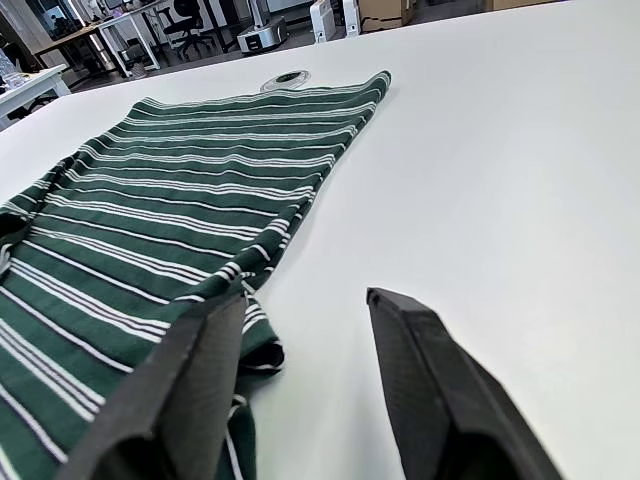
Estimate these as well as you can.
- depth excess of point [253, 111] over point [340, 414]: 234 millimetres.
- foreground pick, point [316, 275] vs point [359, 142]: Point [316, 275].
- more remote of point [609, 369] and point [51, 311]: Point [51, 311].
- distance from camera to point [590, 431]: 101 millimetres.
- point [51, 311] → point [590, 431] length: 284 millimetres.
